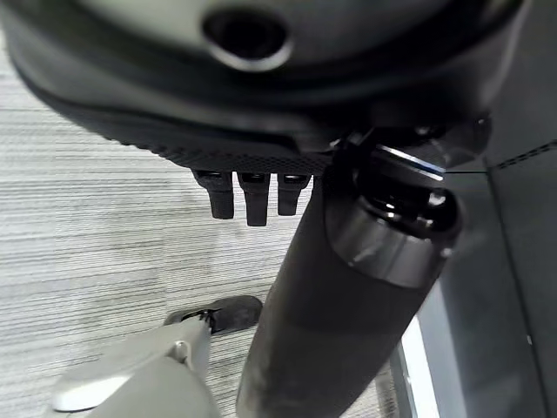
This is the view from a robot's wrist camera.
Along the camera's viewing axis, the spot at pixel (x=107, y=308) is five hundred thirty-two millimetres out.
The distance from the camera to the spot at pixel (x=202, y=216) is six hundred twenty-three millimetres.
The depth of the spot at pixel (x=38, y=115) is five hundred fifty-eight millimetres.
From the viewpoint of this photo, the spot at pixel (x=151, y=181) is six hundred three millimetres away.
The estimated depth of the spot at pixel (x=251, y=178) from the camera is one hundred twenty-nine millimetres.
The range from the camera to the spot at pixel (x=11, y=276) is four hundred ninety-three millimetres.
Between the spot at pixel (x=151, y=181) and the spot at pixel (x=38, y=115), the distance is two hundred sixty-four millimetres.
